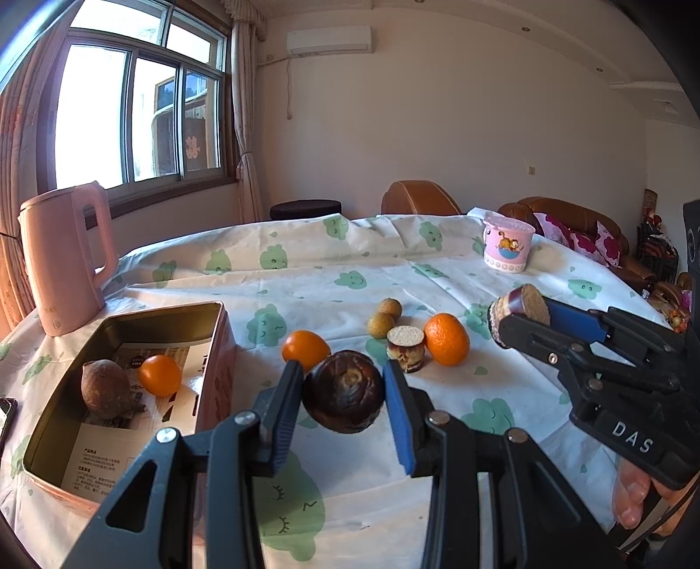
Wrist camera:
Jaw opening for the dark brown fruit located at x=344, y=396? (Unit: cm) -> 3.6
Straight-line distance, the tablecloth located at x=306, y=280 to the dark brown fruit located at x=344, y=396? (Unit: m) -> 0.283
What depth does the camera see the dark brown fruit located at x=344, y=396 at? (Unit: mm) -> 107
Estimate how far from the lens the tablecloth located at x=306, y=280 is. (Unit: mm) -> 378
